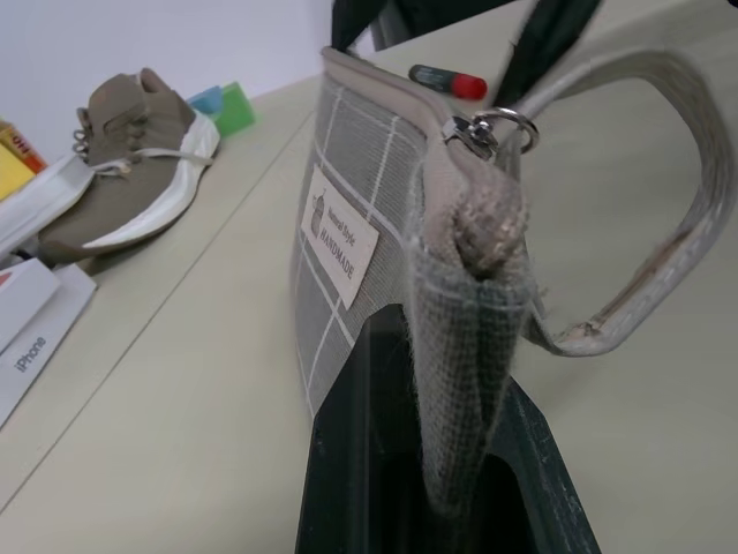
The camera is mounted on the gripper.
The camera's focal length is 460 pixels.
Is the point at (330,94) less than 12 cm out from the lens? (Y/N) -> N
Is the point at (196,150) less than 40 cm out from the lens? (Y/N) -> N
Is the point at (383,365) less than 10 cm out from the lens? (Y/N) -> Y
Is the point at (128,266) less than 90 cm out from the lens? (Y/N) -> Y
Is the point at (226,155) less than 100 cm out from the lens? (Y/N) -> Y
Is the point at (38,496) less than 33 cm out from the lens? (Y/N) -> Y
